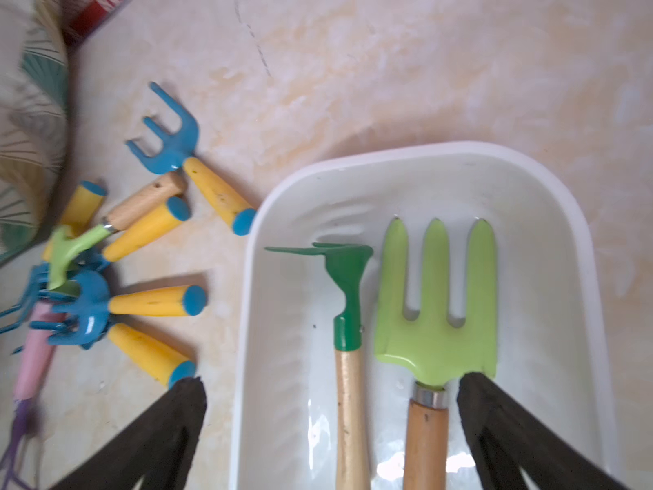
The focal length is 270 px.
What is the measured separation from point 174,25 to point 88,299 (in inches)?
12.89

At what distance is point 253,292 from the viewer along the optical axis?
16.6 centimetres

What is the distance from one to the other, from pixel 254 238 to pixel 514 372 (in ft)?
0.565

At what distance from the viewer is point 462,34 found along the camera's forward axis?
213mm

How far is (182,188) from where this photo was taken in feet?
0.931

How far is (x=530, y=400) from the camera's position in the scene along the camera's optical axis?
158 mm

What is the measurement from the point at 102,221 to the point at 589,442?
0.392 metres

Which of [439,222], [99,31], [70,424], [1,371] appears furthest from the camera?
[99,31]

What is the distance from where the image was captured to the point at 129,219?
0.925 ft

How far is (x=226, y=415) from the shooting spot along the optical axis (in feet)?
0.767

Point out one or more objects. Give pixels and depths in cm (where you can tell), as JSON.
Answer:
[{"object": "storage box", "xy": [421, 149]}, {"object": "lime fork", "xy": [439, 335], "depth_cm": 17.4}, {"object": "green rake", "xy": [348, 275], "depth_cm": 17.4}]

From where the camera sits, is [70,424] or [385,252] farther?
[70,424]

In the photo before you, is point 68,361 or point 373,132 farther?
point 68,361

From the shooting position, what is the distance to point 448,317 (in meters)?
0.179

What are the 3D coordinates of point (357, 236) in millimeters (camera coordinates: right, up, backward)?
(24, 6, -209)

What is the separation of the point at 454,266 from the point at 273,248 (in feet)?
0.392

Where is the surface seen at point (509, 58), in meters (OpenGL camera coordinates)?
(0.133, 0.127, -0.197)

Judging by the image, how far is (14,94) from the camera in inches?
11.58
